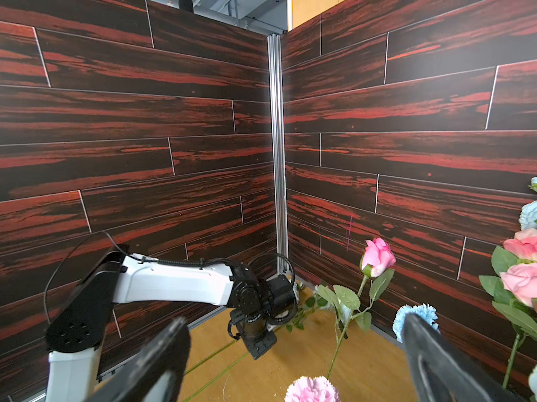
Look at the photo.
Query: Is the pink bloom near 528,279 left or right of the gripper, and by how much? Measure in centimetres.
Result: 32.1 centimeters to the right, approximately.
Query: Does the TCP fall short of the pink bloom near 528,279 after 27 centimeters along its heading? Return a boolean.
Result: false
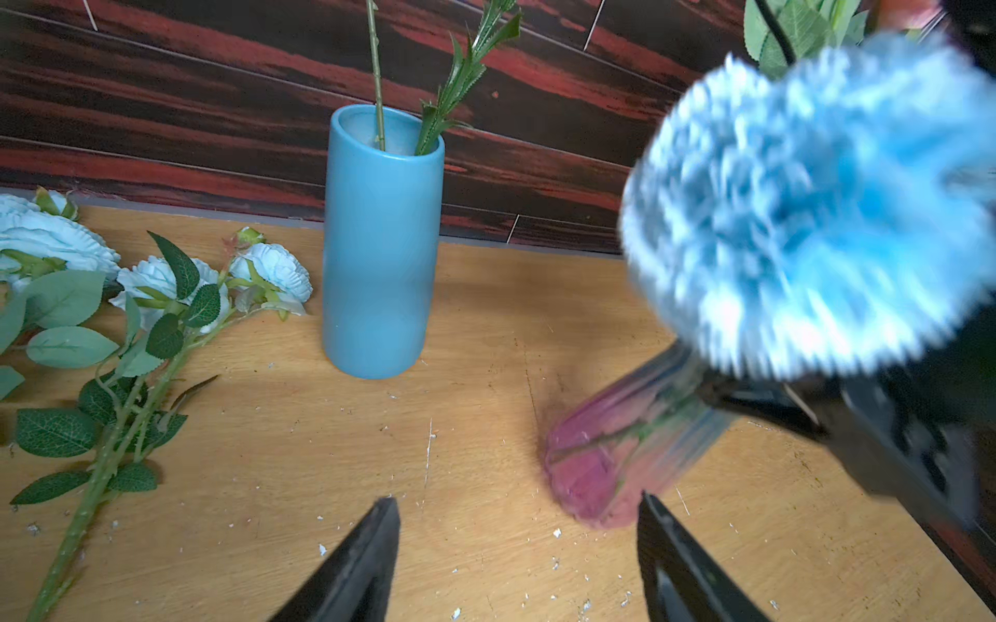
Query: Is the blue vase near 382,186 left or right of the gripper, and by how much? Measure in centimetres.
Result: 8.2 centimeters to the left, approximately.
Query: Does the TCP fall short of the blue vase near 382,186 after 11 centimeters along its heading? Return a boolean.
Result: true
